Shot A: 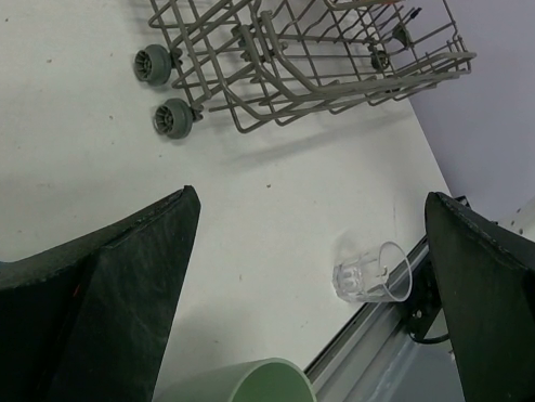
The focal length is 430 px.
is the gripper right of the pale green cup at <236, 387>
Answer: Yes
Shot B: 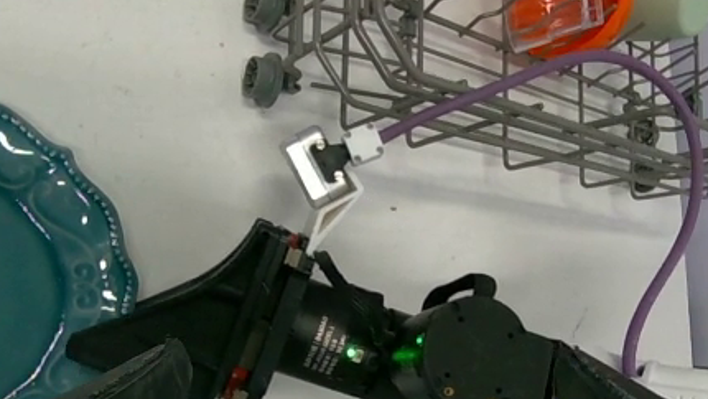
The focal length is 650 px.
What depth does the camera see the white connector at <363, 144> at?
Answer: It's roughly 13.7 inches from the lens.
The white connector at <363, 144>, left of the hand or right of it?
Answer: From what I can see, left.
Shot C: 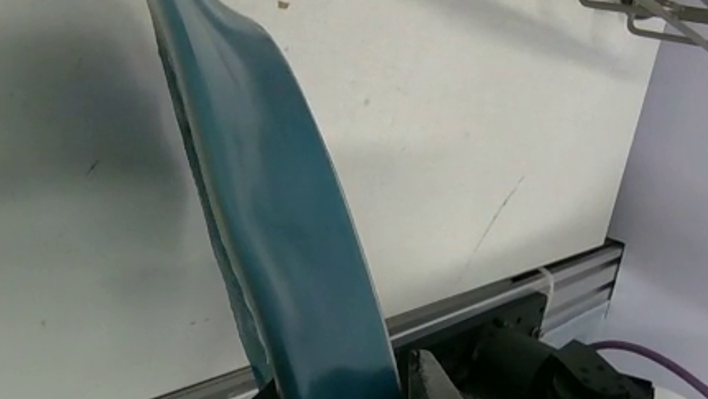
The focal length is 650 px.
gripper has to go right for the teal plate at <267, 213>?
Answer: No
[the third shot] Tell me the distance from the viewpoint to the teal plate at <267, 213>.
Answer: About 4.3 inches.
